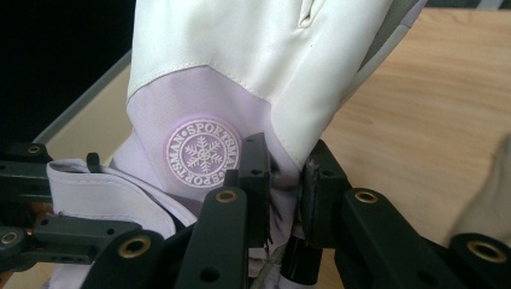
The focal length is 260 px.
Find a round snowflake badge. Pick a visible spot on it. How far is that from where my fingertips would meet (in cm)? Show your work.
Where the fingertips would meet: at (275, 159), depth: about 11.2 cm
Round snowflake badge: at (203, 147), depth: about 9.8 cm
Ahead = object depth - fingertip depth = 9.8 - 11.2 = -1.4 cm
Right of the fingertips: about -2.8 cm
Down from the fingertips: about -0.5 cm
Straight-line distance = sqrt(ahead^2 + right^2 + down^2) = sqrt((-1.4)^2 + (-2.8)^2 + (-0.5)^2) = 3.2 cm
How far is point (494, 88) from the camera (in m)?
0.243
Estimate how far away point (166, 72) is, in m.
0.089
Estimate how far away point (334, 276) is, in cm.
20.5
